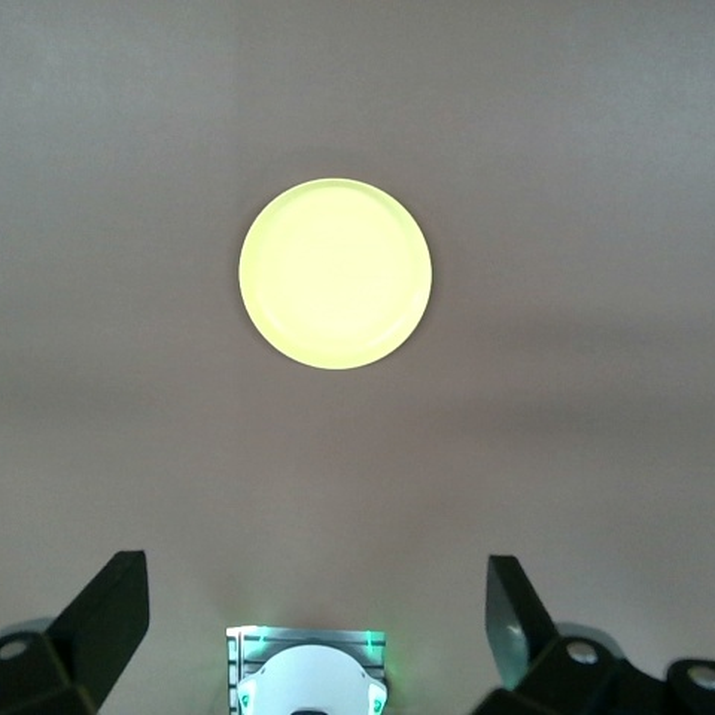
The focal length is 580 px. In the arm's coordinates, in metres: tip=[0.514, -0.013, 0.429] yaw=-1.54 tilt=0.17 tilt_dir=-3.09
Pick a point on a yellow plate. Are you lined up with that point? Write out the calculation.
Yellow plate: pixel (335, 256)
Where the gripper would land: (343, 298)
Gap right in the picture ≈ -0.007 m
Gap up in the picture ≈ 0.041 m
Picture right, in the arm's axes = (cos(yaw), sin(yaw)) = (cos(-1.54), sin(-1.54)) = (0.031, -1.000)
Picture up, in the arm's axes = (-sin(yaw), cos(yaw)) = (1.000, 0.031)
Move = gap right × picture right + gap up × picture up = -0.007 × (0.031, -1.000) + 0.041 × (1.000, 0.031) = (0.041, 0.008) m
New position = tip + move = (0.514, -0.013) + (0.041, 0.008) = (0.555, -0.005) m
Distance to move = √(0.041² + 0.008²) = 0.042 m
Lined up (within 0.02 m)? 0.042 ≥ 0.02, so no
